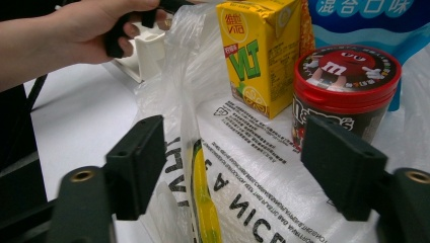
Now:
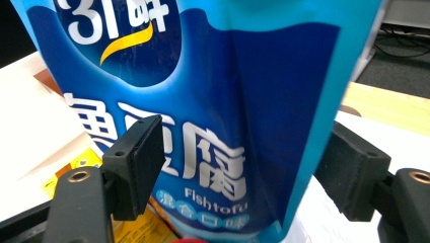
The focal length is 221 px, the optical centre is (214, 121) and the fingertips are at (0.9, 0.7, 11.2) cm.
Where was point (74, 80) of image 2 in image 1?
out of view
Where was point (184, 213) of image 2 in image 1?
[344, 10]
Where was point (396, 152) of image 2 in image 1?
out of view
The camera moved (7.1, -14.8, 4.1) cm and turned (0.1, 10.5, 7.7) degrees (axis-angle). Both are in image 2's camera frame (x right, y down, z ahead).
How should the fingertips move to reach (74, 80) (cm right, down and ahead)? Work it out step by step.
Same point in image 1: out of view, so can't triangulate
Depth by eye ≈ 11.8 cm
Right of the camera = (x − centre x) × depth / focal length = (74 − 214) × 11.8 / 221 = -7.5 cm
Down from the camera = (y − centre y) × depth / focal length = (80 − 121) × 11.8 / 221 = -2.2 cm
Offset = (right, down, depth) − fingertips = (-7.5, -2.2, 11.8) − (0.9, 0.7, 11.2) = (-8.4, -2.9, 0.6) cm
Would the fingertips close on that exact spot? no
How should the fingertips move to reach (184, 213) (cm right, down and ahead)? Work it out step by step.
Same point in image 1: (344, 10)
Lens distortion: small
With the camera's turn undone = (344, 10) rotated by (-0.1, -10.5, -7.7) degrees = (280, 7)
Parallax in y = 7 − 213 = -206 px
Pixels from centre = 7 − 121 = -114 px
Depth = (focal length × move down − pixels from centre × move ahead) / parallax = (221 × (-14.8) − (-114) × 4.1) / (-206) = (-3270.8 − (-467.4)) / (-206) = -2803.4 / (-206) = 13.6 cm
Right of the camera = (x − centre x) × depth / focal length = (184 − 214) × 13.6 / 221 = -1.8 cm
Down from the camera = (y − centre y) × depth / focal length = (213 − 121) × 13.6 / 221 = 5.7 cm
Offset = (right, down, depth) − fingertips = (-1.8, 5.7, 13.6) − (0.9, 0.7, 11.2) = (-2.7, 5.0, 2.4) cm
Would the fingertips close on that exact spot? no
